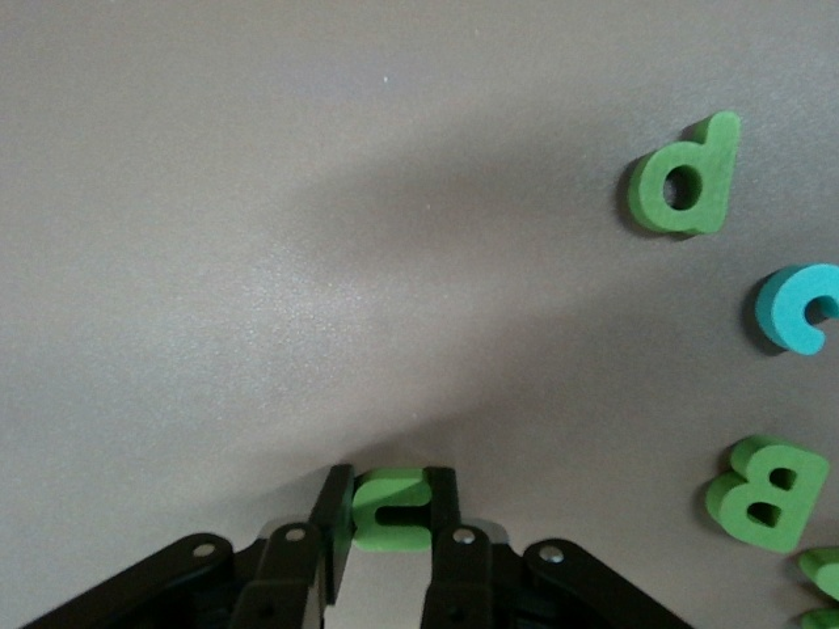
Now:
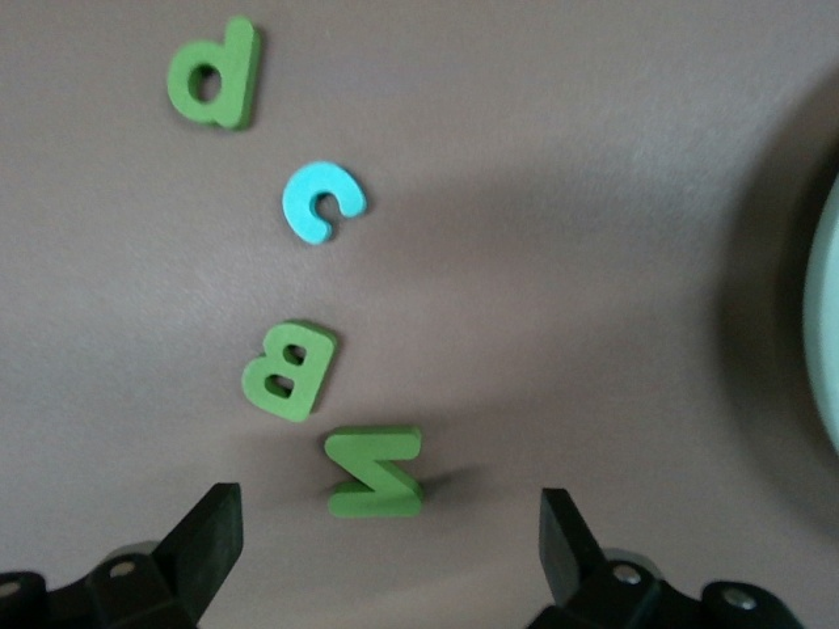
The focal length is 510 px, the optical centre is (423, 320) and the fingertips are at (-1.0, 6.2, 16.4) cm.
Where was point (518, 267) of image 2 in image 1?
out of view
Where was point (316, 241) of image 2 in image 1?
[811, 353]
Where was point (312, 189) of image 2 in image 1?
[810, 293]
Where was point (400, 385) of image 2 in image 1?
out of view
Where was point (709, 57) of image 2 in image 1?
out of view
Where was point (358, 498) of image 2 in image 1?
out of view
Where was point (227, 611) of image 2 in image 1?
out of view
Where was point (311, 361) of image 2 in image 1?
[802, 485]
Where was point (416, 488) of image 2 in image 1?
out of view
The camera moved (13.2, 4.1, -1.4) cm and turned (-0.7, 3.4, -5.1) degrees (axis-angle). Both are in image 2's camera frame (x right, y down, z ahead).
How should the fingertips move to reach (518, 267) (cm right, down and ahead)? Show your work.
Match in image 1: out of view, so can't triangulate
Depth by eye ≈ 16.9 cm
Right of the camera = (x − centre x) × depth ÷ focal length = (518 − 423) × 16.9 ÷ 510 = 3.1 cm
Down from the camera = (y − centre y) × depth ÷ focal length = (267 − 320) × 16.9 ÷ 510 = -1.8 cm
From the fingertips = (right, down, depth) − fingertips = (3.1, -1.8, 16.9) − (-1.0, 6.2, 16.4) = (4.1, -8.0, 0.5) cm
Between the fingers? no
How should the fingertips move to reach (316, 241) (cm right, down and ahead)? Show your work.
Match in image 1: (811, 353)
Lens distortion: small
With the camera's turn undone = (811, 353) rotated by (0.7, -3.4, 5.1) degrees = (761, 377)
Shift in x = 761 − 316 = 445 px
Pixels from centre = 761 − 423 = 338 px
Depth = (focal length × move right − pixels from centre × move ahead) ÷ shift = (510 × 13.2 − 338 × (-1.4)) ÷ 445 = (6732 − (-473.2)) ÷ 445 = 7205.2 ÷ 445 = 16.2 cm
Right of the camera = (x − centre x) × depth ÷ focal length = (316 − 423) × 16.2 ÷ 510 = -3.4 cm
Down from the camera = (y − centre y) × depth ÷ focal length = (241 − 320) × 16.2 ÷ 510 = -2.5 cm
From the fingertips = (right, down, depth) − fingertips = (-3.4, -2.5, 16.2) − (-1.0, 6.2, 16.4) = (-2.4, -8.7, -0.2) cm
Between the fingers? no
